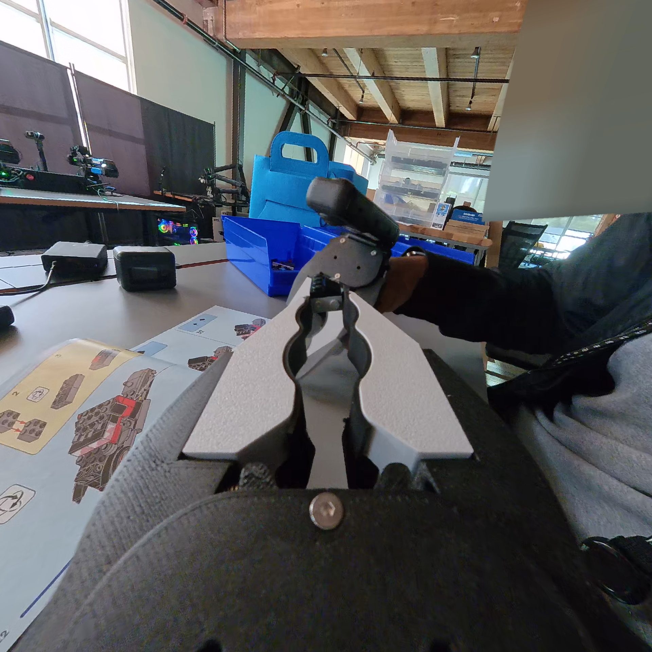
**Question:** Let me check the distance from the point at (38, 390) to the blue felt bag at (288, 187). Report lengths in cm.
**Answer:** I'd say 76.6 cm.

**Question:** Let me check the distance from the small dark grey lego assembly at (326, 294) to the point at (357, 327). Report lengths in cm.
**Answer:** I'd say 4.0 cm.

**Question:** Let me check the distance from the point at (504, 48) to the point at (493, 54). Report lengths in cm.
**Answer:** I'd say 25.5 cm.

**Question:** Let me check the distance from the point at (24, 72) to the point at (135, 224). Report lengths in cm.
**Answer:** I'd say 154.0 cm.

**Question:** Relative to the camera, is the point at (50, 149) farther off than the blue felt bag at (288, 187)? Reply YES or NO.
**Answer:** YES.

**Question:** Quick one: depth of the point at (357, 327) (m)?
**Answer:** About 0.106 m from the camera.

